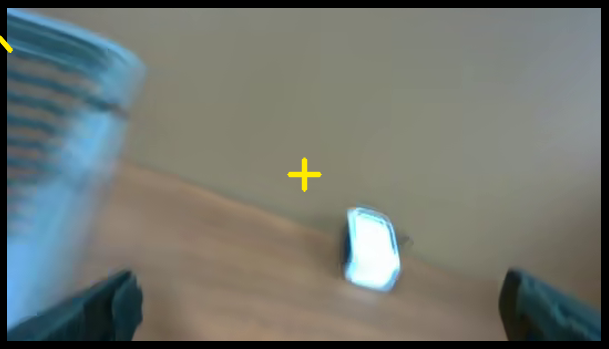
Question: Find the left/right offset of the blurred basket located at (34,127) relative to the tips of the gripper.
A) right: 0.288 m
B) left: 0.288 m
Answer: B)

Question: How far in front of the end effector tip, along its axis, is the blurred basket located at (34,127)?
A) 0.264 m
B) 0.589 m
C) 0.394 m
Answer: A)

